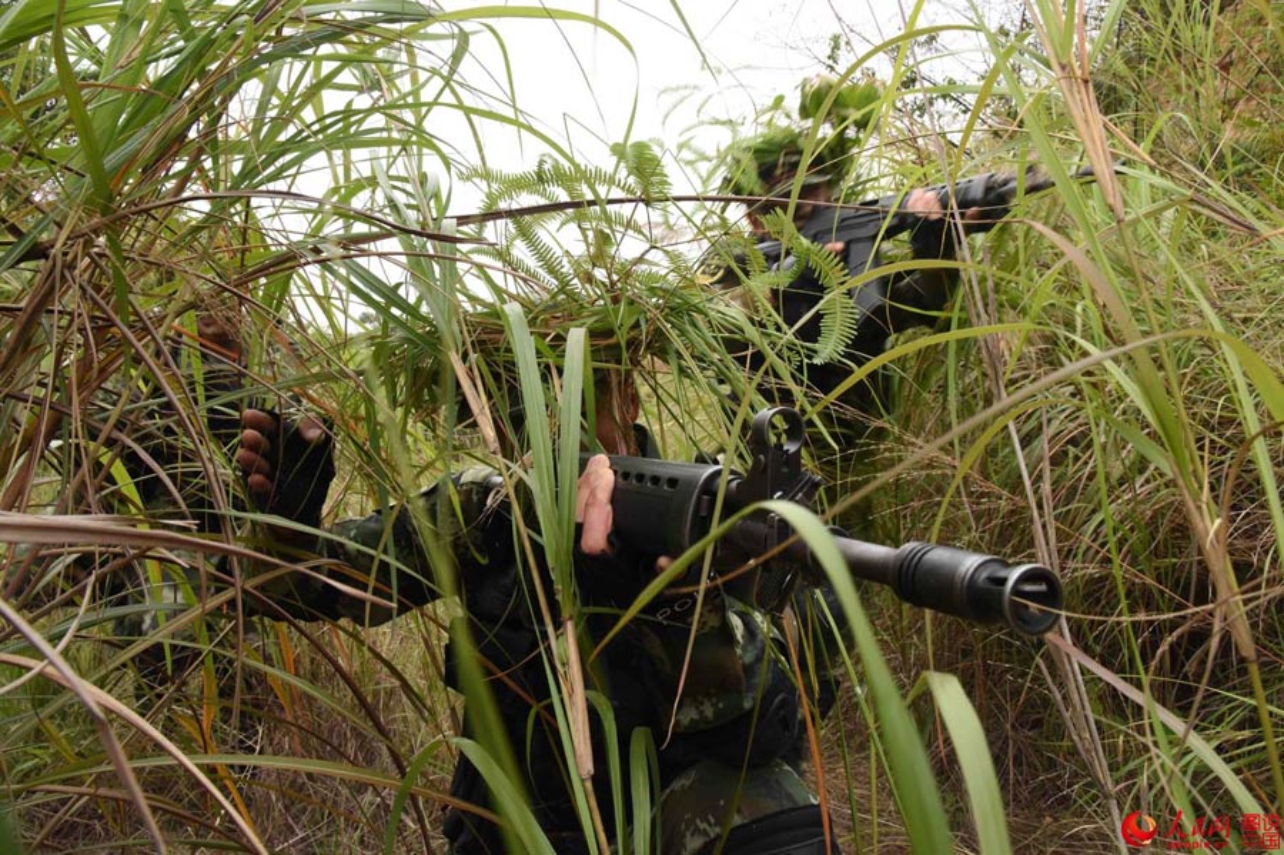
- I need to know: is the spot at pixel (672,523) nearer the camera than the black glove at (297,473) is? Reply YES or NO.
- YES
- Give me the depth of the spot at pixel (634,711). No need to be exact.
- approximately 181 cm
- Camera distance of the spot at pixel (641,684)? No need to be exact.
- approximately 181 cm
